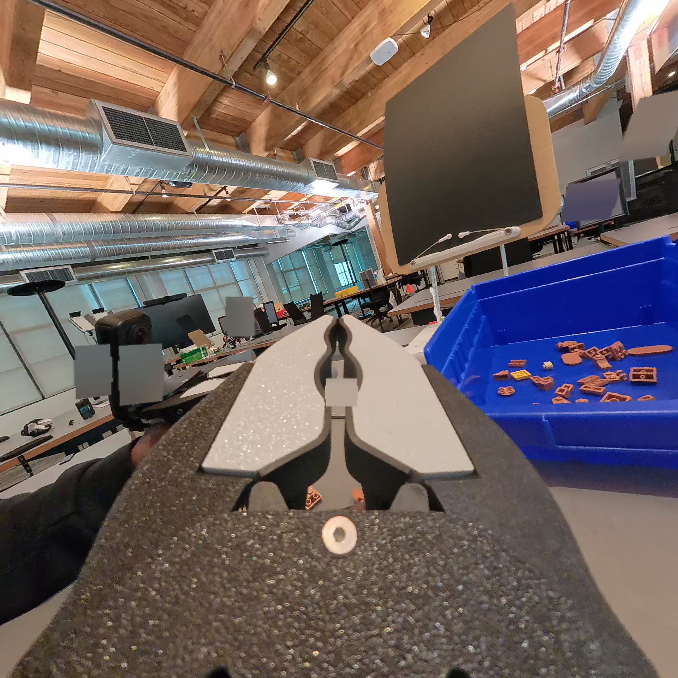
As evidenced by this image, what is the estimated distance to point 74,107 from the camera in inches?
108.06

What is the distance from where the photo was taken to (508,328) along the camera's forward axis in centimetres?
42.8

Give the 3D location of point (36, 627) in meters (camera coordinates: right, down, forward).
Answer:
(-0.231, 0.221, 0.217)

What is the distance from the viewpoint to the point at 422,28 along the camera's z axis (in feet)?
10.242

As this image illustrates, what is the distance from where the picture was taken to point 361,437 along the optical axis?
0.234ft

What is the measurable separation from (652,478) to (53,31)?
3867 millimetres

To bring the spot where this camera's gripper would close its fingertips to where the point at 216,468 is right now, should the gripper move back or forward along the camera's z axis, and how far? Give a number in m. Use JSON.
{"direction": "back", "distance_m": 0.080}

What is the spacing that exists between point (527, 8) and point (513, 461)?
16.708ft

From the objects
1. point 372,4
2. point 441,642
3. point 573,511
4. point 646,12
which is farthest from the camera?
point 646,12

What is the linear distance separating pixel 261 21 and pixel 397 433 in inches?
130.65

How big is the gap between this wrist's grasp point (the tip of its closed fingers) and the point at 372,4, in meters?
4.171

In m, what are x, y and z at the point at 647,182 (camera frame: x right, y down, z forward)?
(2.205, -1.123, 2.036)

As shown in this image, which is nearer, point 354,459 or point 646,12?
point 354,459

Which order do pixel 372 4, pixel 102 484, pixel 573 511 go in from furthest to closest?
pixel 372 4, pixel 102 484, pixel 573 511

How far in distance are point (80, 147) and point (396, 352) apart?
3.282m

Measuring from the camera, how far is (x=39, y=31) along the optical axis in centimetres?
179.0

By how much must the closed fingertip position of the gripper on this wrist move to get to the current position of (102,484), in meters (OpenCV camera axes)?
(-0.219, 0.145, 0.121)

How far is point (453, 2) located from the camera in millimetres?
3096

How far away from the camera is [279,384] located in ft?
0.285

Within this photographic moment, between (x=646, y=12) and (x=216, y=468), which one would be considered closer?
(x=216, y=468)

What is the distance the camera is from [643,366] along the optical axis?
0.274 metres

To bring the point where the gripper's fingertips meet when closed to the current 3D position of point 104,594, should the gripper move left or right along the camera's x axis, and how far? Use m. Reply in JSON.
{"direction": "left", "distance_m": 0.037}

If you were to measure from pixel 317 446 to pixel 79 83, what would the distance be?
4184mm

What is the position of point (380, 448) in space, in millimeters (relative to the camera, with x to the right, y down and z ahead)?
(10, 26, 69)

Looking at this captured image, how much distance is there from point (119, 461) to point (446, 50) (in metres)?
5.145

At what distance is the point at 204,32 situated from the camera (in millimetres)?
2448

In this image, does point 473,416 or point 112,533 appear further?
point 473,416
